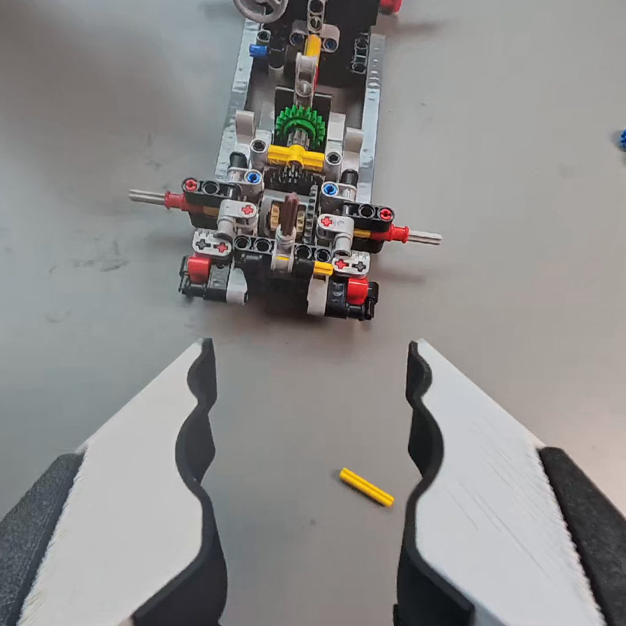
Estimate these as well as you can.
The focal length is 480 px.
The spot at pixel <574, 44> has a depth from the camera of 30.2 centimetres.
Of the two, the loose yellow axle seen at <366, 487> and the spot at pixel <405, 0>, the one nearest the camera is the loose yellow axle seen at <366, 487>.
The segment joining the spot at pixel <409, 282> and the loose yellow axle seen at <366, 487> has a length of 9.7 centimetres.
Measured from the camera, the closer of the spot at pixel <264, 342> and the spot at pixel <281, 506> is the spot at pixel <281, 506>.
The actual distance between the spot at pixel <264, 342> and the spot at pixel <237, 572> is close to 9.4 centimetres.
The range from the camera to the spot at pixel <409, 282> is 22.7 centimetres.
